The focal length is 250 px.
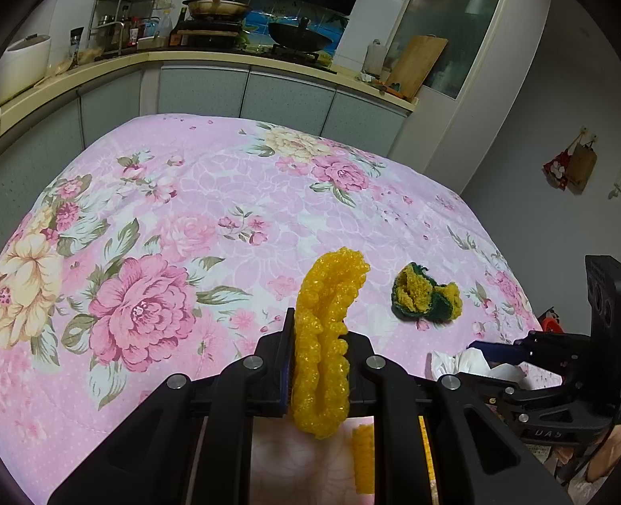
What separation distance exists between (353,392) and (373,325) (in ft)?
0.347

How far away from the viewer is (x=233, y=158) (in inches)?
9.95

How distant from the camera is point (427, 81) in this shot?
0.838 metres

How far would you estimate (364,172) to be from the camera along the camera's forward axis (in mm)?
326

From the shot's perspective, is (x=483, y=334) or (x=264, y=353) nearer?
(x=264, y=353)

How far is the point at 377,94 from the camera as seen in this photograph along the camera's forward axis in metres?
0.882

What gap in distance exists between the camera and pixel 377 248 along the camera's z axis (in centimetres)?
22.7

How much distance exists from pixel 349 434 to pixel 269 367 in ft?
0.266

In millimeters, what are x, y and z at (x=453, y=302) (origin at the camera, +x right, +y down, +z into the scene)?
(114, 39, 170)

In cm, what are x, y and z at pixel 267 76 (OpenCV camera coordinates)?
(-16.3, -67.4, 75.9)

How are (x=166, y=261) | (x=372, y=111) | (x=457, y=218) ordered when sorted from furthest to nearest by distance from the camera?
(x=372, y=111)
(x=457, y=218)
(x=166, y=261)

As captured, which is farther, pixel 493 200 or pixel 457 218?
pixel 493 200

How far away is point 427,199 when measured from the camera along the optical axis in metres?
0.350

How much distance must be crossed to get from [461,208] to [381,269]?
0.308m

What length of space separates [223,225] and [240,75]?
0.871 meters

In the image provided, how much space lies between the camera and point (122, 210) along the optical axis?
15.9 cm

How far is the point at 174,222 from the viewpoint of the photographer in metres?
0.172

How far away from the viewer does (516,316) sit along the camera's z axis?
226 mm

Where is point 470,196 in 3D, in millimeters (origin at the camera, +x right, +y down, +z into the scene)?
(1583, -559, 2022)

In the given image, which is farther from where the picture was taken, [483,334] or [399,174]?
[399,174]

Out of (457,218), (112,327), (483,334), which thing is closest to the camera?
(112,327)

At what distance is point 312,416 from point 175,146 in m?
0.287

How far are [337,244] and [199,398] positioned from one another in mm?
172
